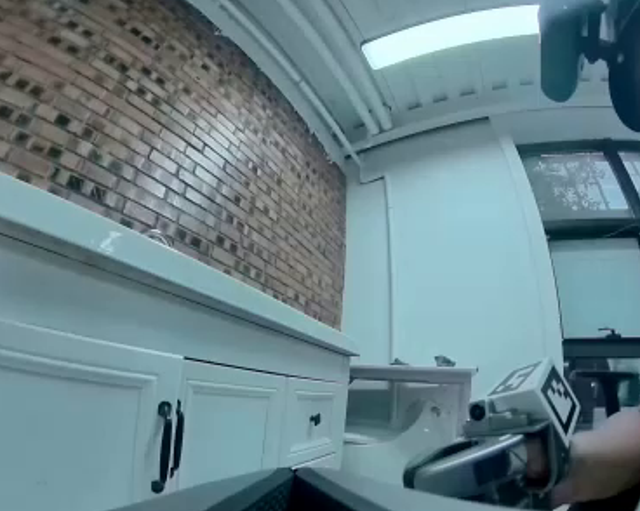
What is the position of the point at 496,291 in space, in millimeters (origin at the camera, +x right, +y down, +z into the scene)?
(1046, 159, 1443)

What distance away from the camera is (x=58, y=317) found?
0.22 meters

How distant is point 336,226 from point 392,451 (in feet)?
4.81

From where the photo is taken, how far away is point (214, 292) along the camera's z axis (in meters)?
0.40

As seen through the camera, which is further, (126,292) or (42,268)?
(126,292)

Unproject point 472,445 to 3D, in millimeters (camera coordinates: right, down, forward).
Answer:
(146, 160, 183)

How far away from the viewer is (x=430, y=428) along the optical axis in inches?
35.78

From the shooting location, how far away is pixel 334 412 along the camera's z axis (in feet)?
2.21

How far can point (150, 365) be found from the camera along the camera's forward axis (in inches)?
12.05

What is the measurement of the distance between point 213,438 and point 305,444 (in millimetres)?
290

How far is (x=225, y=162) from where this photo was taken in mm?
1152

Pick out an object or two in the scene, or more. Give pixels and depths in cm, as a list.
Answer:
- handles (169, 444): 26.7 cm

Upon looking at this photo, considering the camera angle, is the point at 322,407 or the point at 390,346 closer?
the point at 322,407

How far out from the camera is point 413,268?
1722 mm

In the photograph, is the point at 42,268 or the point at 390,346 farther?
the point at 390,346

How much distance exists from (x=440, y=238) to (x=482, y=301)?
0.49 m

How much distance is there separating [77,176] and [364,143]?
6.986 feet

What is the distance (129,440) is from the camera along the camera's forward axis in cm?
23.7
